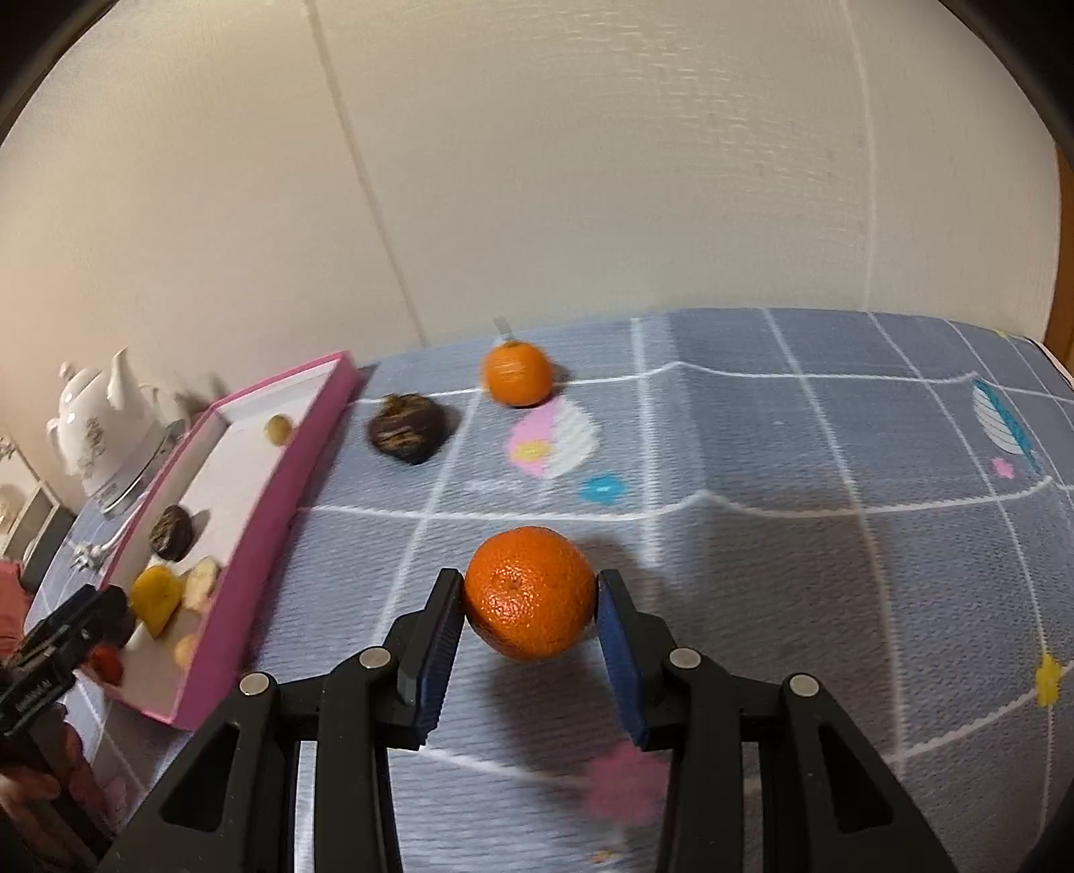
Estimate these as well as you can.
Q1. If your eyes travel up the frame, which of the dark fruit at [407, 428] or the mandarin at [529, 604] is the final one they meet?
A1. The dark fruit

Q2. If pixels are streamed from the bottom row upward, does the mandarin at [529, 604] arrive before the dark fruit at [407, 428]?
A2. Yes

Q3. Which side should I shove the box at [268, 537] from, left or right, so it slides out of the frame across the closer side edge?
A3. Right

